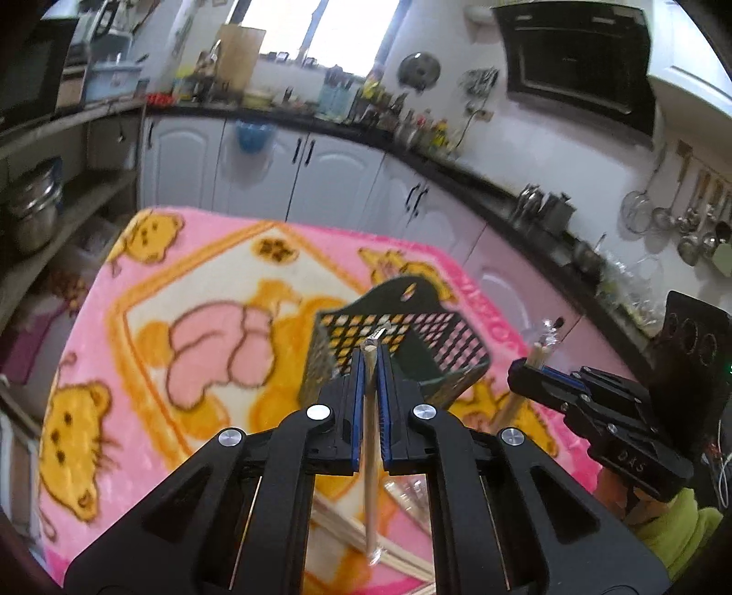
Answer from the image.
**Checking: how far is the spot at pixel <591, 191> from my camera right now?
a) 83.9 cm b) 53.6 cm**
a

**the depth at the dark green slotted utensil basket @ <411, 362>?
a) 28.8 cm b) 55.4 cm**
a

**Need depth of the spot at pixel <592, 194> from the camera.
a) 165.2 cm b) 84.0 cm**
b

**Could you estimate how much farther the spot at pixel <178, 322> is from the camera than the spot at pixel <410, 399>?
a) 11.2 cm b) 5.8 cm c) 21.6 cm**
c

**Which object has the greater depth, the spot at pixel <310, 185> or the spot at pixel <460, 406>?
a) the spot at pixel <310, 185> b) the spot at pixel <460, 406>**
a

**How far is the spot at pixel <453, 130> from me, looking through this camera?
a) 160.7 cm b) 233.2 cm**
a

